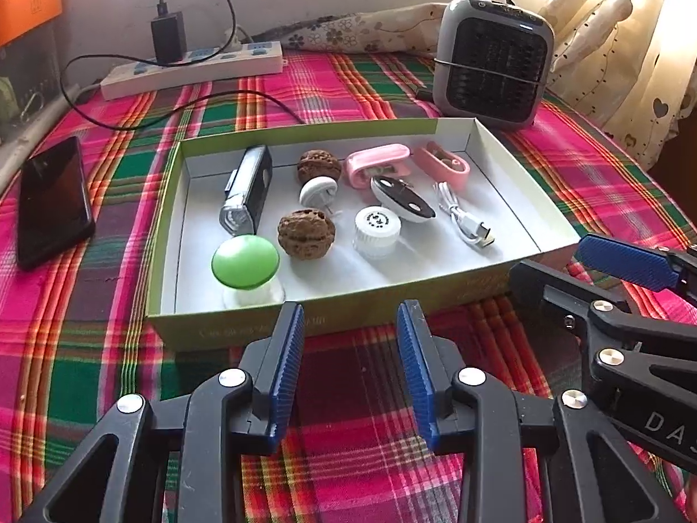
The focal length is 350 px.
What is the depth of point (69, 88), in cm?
41.3
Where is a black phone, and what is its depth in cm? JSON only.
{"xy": [56, 219], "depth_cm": 19.7}
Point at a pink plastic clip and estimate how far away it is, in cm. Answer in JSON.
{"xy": [378, 161], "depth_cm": 23.8}
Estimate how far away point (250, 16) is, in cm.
46.1
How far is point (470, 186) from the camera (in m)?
0.263
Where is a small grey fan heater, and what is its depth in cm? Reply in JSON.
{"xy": [495, 49], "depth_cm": 28.4}
